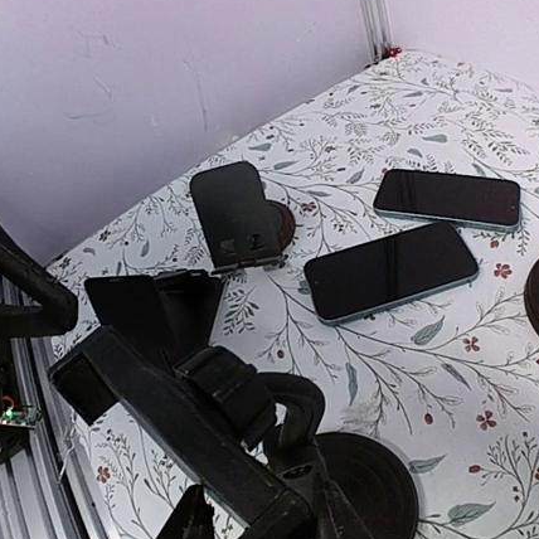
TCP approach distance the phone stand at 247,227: 32 cm
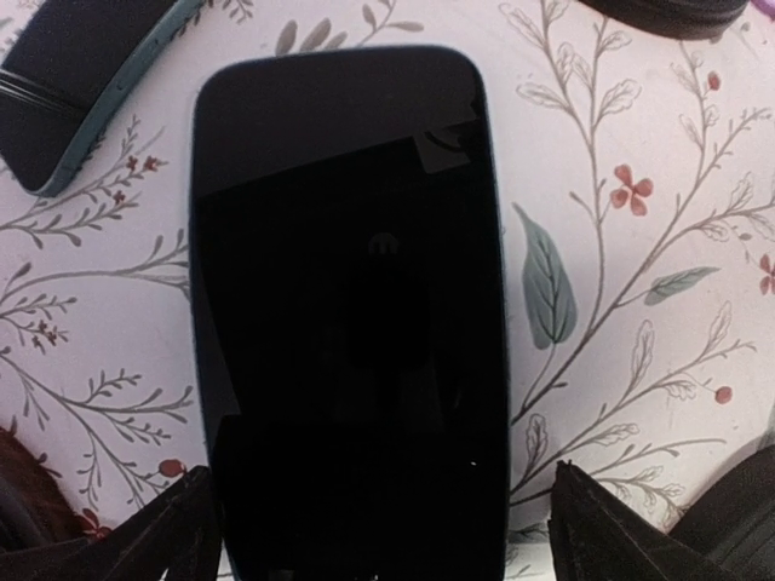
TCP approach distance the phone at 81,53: 5 cm
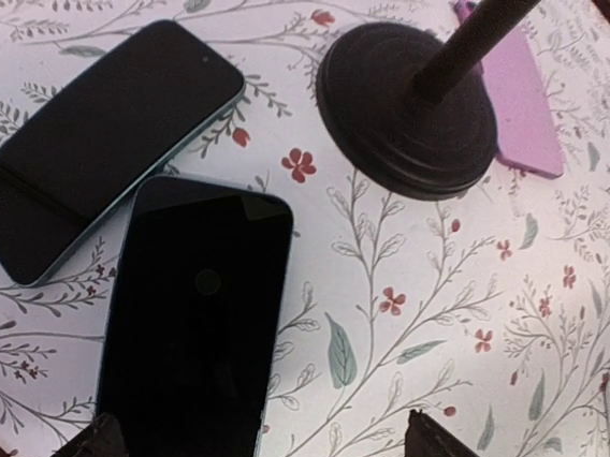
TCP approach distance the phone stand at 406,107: 12 cm
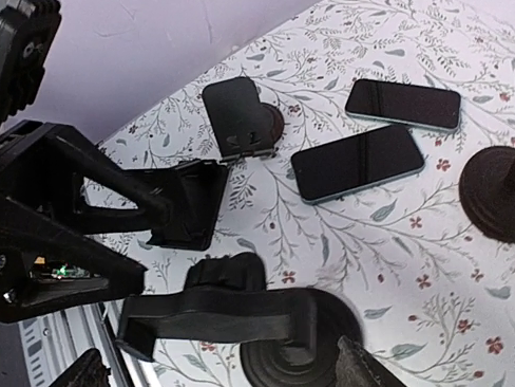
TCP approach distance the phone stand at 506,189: 19 cm
